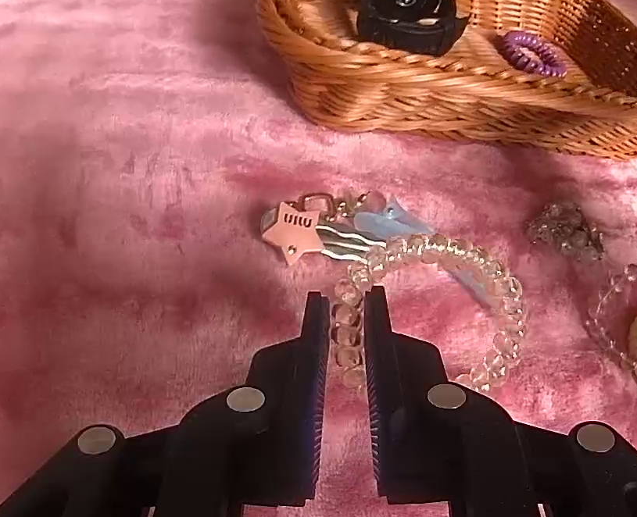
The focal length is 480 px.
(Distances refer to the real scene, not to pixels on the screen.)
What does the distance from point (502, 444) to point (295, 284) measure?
0.115m

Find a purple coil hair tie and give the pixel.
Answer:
[533, 54]

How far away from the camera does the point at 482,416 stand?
0.076m

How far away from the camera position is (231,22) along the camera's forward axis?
0.269 meters

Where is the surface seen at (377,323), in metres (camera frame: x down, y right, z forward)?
(0.015, 0.013, 0.109)

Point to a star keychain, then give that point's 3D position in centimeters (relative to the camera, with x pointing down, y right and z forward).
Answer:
(298,229), at (-1.1, -0.7, 18.0)

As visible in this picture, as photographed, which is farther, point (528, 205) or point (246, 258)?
point (528, 205)

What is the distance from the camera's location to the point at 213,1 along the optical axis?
0.282 meters

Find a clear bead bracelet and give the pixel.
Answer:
(459, 253)

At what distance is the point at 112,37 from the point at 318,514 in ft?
0.852

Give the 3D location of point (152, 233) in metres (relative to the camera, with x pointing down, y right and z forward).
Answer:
(-0.008, -0.063, 0.175)

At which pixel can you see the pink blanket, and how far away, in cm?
(37, 140), 18.8 cm

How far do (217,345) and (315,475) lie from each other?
0.085 m

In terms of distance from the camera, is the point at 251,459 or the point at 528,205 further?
the point at 528,205

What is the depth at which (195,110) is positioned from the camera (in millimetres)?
219

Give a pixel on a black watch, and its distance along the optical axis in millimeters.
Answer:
(409, 7), 271 millimeters

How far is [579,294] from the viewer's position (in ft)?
0.650

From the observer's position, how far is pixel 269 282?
0.571 ft

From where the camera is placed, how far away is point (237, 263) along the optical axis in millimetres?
176

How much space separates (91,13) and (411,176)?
22.4cm

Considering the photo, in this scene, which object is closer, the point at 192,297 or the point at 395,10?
the point at 192,297

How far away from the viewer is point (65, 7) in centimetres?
25.3
